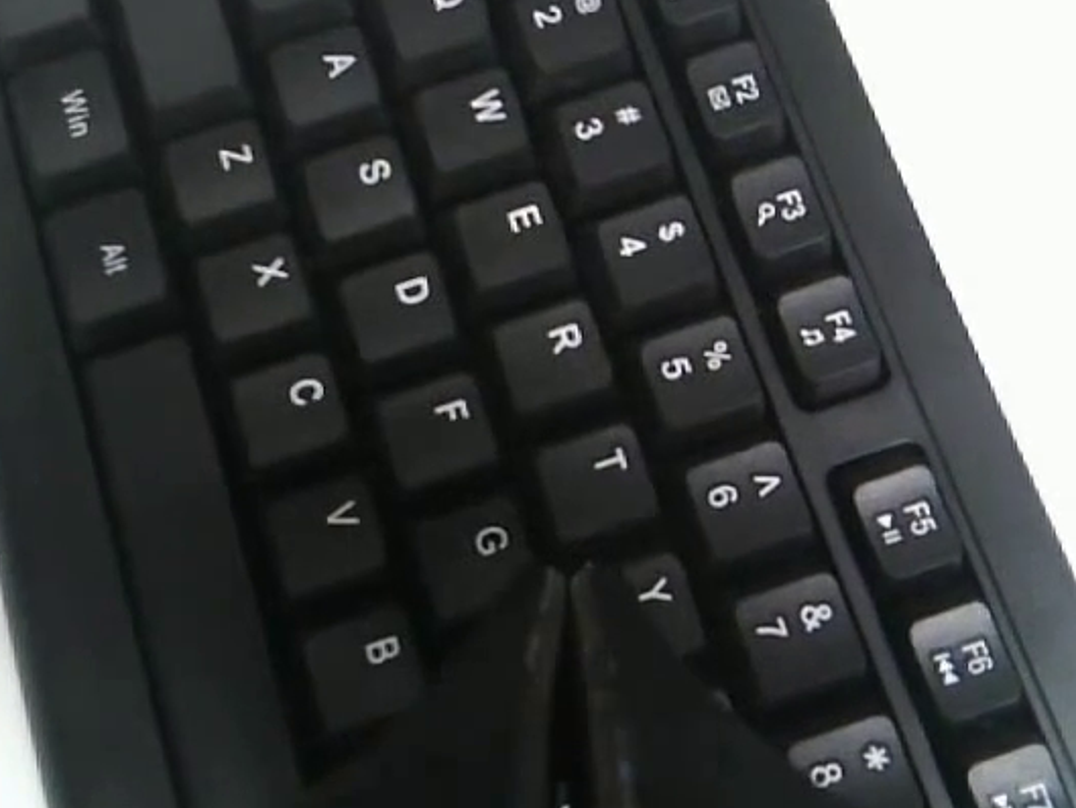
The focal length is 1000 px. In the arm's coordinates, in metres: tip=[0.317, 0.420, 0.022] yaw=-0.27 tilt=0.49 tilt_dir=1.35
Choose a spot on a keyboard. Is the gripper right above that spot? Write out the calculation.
Keyboard: pixel (385, 287)
Spot straight below the gripper: (566, 678)
Gap right in the image ~ -0.026 m
Gap up in the image ~ 0.053 m
Image right, in the arm's axes = (cos(yaw), sin(yaw)) = (cos(-0.27), sin(-0.27)) = (0.964, -0.267)
Image up, in the arm's axes = (-sin(yaw), cos(yaw)) = (0.267, 0.964)
Move = gap right * image right + gap up * image up = -0.026 * (0.964, -0.267) + 0.053 * (0.267, 0.964) = (-0.011, 0.058) m
New position = tip + move = (0.317, 0.420) + (-0.011, 0.058) = (0.306, 0.478) m
Length of the move = sqrt((-0.011)**2 + 0.058**2) = 0.059 m
Lined up (within 0.02 m)? 0.059 >= 0.02, so no
